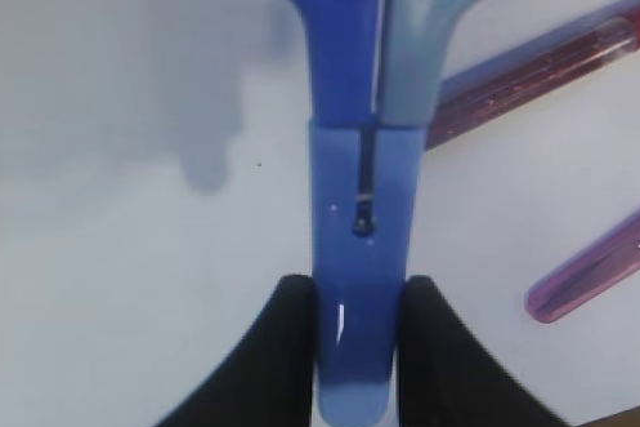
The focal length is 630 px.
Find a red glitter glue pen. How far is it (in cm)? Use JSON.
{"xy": [629, 32], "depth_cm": 21.7}
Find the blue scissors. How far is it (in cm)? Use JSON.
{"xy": [367, 127], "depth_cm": 9.6}
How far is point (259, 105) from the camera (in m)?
0.20
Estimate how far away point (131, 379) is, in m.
0.21
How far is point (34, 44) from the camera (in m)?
0.18
